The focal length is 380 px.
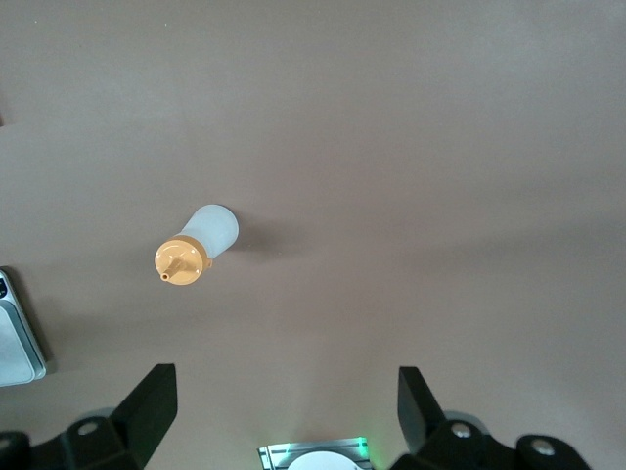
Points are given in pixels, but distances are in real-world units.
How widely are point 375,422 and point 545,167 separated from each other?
1.606 ft

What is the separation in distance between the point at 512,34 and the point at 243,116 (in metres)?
0.363

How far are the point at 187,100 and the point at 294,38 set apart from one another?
16.7 centimetres

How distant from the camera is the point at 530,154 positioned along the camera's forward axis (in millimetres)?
515

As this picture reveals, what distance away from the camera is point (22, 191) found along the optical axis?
56.7 cm

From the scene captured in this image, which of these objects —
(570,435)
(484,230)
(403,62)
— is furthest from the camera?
(570,435)

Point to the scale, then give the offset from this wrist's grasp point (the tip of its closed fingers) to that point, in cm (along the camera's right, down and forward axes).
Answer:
(15, 332), offset (-47.0, 9.4, 43.6)

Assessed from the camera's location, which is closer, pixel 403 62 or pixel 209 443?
pixel 403 62

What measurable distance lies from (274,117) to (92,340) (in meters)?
0.482

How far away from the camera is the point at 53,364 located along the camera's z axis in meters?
0.655

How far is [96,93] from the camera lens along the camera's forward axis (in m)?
0.521

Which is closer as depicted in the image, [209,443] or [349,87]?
[349,87]

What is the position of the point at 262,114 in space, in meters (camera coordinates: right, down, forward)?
(-0.073, -0.168, 0.518)

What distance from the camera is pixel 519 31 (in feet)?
1.554

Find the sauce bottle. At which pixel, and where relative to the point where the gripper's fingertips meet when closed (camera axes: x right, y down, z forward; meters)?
(198, 245), offset (-0.119, -0.050, 0.254)

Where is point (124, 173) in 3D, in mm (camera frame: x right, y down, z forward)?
(-280, -92, 552)

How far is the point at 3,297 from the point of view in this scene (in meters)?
0.596

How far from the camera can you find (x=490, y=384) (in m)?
0.622

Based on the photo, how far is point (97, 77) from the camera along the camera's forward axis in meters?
0.515
